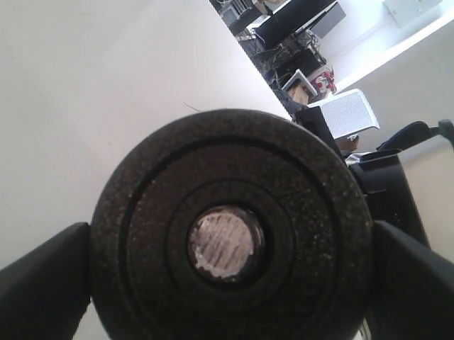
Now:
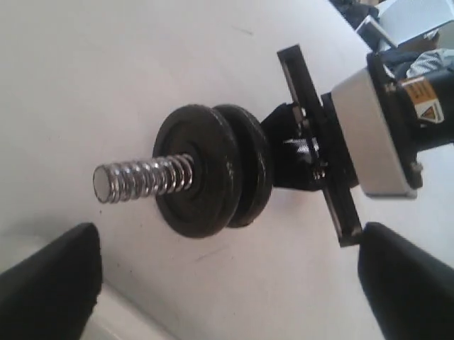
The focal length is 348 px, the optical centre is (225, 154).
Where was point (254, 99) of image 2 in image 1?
hidden
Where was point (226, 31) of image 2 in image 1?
[174, 108]
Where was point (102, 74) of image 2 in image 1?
[14, 135]
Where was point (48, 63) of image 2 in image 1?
out of view
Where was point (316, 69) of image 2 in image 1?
hidden
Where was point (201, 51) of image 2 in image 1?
[145, 124]
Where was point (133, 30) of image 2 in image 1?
[66, 91]
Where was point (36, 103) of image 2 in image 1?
out of view
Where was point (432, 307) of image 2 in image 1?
on the gripper
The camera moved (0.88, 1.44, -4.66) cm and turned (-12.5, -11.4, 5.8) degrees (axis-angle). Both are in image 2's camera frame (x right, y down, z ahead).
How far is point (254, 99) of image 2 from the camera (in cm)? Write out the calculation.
Match in image 1: hidden, so can't triangulate
Depth by eye ≈ 39.8 cm
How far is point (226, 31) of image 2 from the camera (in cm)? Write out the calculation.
Match in image 1: (174, 108)
Lens distortion: small
With the camera's turn undone = (174, 108) rotated by (12.5, 11.4, -5.8) degrees = (234, 30)
Shift in x = 234 - 226 = 8 px, too small to triangulate
Depth by eye ≈ 42.4 cm
